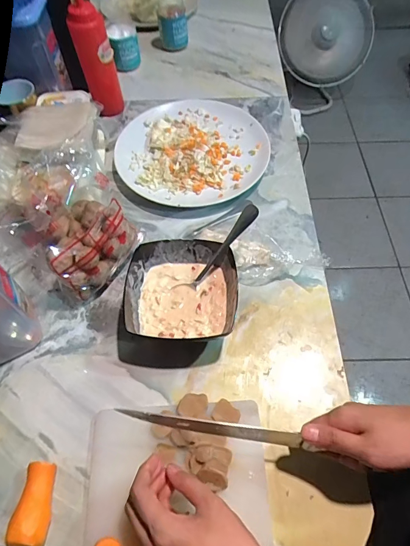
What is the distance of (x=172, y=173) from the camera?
609 millimetres

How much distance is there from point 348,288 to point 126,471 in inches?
54.02

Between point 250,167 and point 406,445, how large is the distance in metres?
0.462

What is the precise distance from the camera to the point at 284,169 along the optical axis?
0.639 meters

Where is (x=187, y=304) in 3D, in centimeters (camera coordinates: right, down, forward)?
(-2.3, 4.2, 48.1)

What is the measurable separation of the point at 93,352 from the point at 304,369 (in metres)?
0.275

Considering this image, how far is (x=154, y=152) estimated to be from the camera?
0.646 meters

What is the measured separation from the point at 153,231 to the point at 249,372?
0.262 metres

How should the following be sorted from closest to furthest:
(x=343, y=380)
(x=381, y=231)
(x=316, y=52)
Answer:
1. (x=343, y=380)
2. (x=381, y=231)
3. (x=316, y=52)

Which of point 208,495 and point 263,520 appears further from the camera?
point 263,520

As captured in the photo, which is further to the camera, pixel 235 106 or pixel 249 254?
pixel 235 106

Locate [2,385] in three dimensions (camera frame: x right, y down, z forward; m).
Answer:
(-0.255, 0.141, 0.462)

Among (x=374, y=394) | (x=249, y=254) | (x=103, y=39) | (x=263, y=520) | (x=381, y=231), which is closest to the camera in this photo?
(x=263, y=520)

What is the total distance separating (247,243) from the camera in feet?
1.744

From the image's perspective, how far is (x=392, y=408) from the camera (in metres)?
0.346

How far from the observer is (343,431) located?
0.341 m

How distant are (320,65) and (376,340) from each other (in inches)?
60.37

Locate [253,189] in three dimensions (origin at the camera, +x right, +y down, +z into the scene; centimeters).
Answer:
(8.3, -14.3, 61.0)

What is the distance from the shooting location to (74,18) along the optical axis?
1.902ft

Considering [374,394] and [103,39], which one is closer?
[103,39]

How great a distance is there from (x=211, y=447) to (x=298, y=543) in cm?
12.6

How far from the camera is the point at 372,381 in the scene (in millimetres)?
1320

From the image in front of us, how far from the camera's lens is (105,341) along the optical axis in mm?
487
